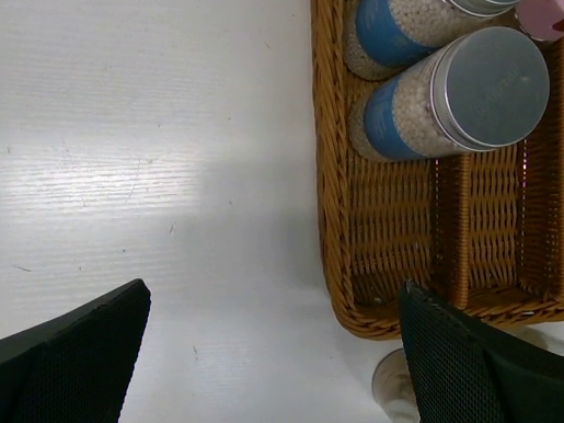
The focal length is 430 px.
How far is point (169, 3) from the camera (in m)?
0.321
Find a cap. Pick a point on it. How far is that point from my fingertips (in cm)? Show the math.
Where the fingertips would meet: pixel (270, 285), depth ≈ 14.9 cm
Cap: pixel (491, 84), depth ≈ 20.5 cm
Forward = object depth - fingertip depth = 20.5 - 14.9 = 5.6 cm
Right of the fingertips ≈ 10.4 cm
Down from the fingertips ≈ -9.0 cm
Straight-line distance = √(forward² + right² + down²) = √(5.6² + 10.4² + (-9.0)²) = 14.8 cm
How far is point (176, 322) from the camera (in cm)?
34.9
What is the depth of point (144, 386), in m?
0.350
